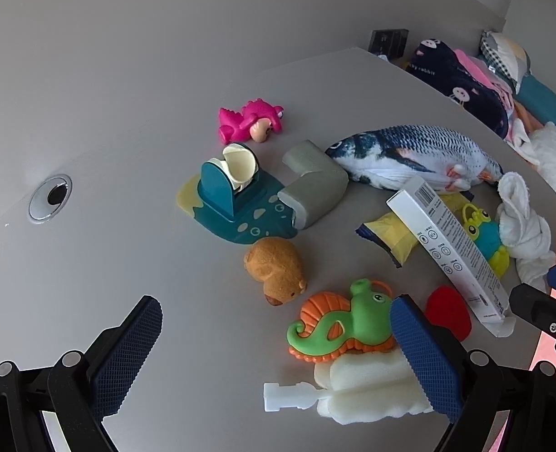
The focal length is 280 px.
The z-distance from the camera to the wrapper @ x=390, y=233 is 20.6 centimetres.
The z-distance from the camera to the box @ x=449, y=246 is 17.9 centimetres.
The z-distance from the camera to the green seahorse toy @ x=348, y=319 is 16.4 centimetres.
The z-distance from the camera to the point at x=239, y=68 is 34.5 centimetres.
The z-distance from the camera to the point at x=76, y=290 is 18.0 centimetres.
